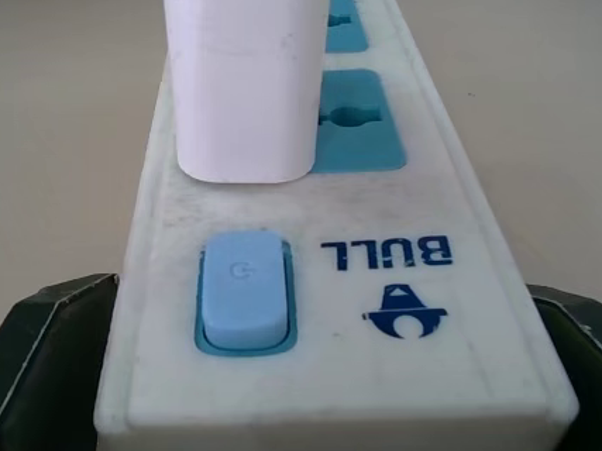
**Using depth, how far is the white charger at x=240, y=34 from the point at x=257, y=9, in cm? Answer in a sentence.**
The 3D distance between the white charger at x=240, y=34 and the point at x=257, y=9 comes to 0.4 cm.

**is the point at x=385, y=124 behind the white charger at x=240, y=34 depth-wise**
Yep

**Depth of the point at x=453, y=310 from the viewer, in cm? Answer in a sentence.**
Looking through the camera, the point at x=453, y=310 is about 7.4 cm away.

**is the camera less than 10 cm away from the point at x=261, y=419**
Yep

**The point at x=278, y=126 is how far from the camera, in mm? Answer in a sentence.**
The estimated depth of the point at x=278, y=126 from the camera is 84 mm.

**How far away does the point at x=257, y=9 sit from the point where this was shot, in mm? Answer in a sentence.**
The point at x=257, y=9 has a depth from the camera of 73 mm.

